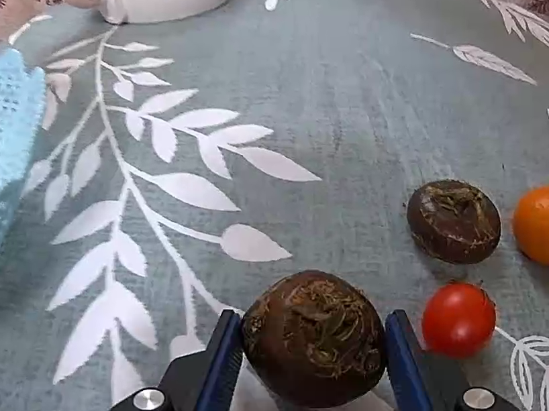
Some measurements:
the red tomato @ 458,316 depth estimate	13.3 cm
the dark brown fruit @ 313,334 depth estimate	10.7 cm
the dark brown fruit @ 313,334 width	3.7 cm
